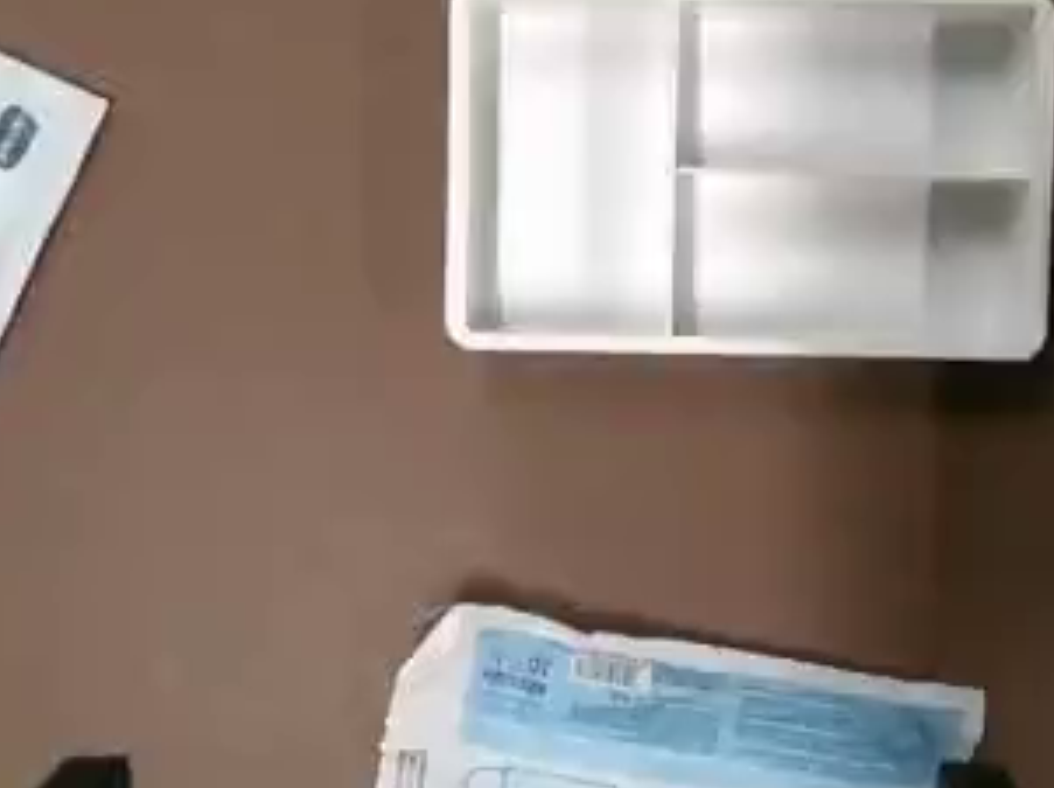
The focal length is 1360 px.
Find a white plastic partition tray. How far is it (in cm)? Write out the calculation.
Position in the image: (691, 166)
Endpoints: (451, 163), (1053, 177)
Apparent size = √((1053 − 451)² + (177 − 163)²) = 602 px
True size ≈ 23.9 cm
Depth = focal length × true size ÷ apparent size = 1360 × 23.9 ÷ 602 = 54.0 cm
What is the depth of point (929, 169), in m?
0.56
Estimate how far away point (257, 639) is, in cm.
57.4
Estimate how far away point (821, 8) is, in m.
0.55
